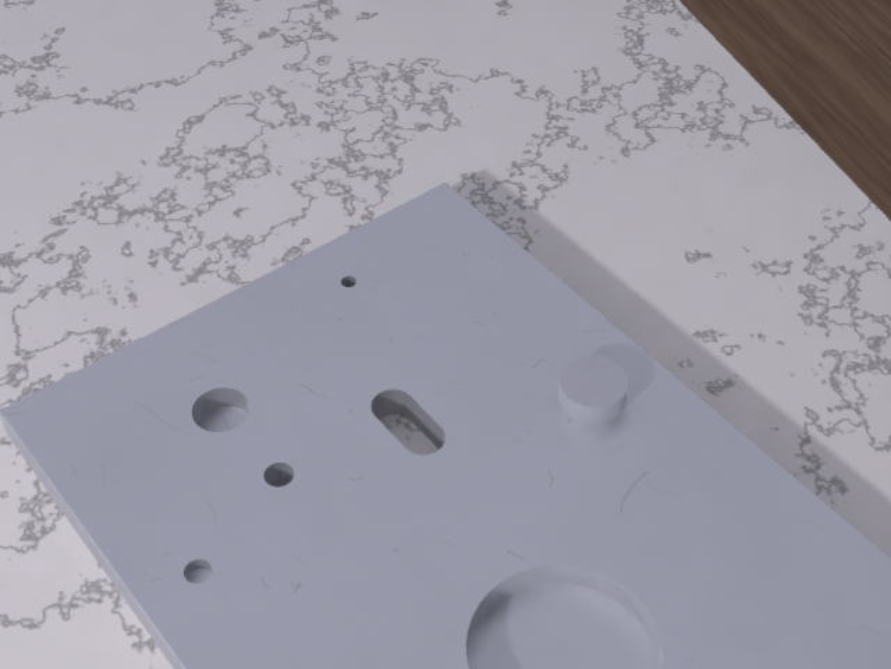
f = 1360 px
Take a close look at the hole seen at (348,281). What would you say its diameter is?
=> ~0.5 cm.
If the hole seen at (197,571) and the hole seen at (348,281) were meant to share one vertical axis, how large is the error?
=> ~10.6 cm.
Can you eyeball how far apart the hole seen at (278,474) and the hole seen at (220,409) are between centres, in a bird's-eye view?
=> ~2.8 cm.
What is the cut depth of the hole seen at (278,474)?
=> ~0.7 cm.
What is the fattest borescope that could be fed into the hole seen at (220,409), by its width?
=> ~1.6 cm.
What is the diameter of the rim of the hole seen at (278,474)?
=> ~0.8 cm.
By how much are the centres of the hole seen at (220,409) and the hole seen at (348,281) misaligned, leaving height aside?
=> ~5.9 cm.
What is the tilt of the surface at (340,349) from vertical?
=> ~90 degrees.
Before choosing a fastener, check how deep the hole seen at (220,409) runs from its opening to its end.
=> ~0.8 cm.
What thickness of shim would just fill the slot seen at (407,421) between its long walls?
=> ~1.2 cm.
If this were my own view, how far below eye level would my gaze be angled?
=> ~47 degrees.
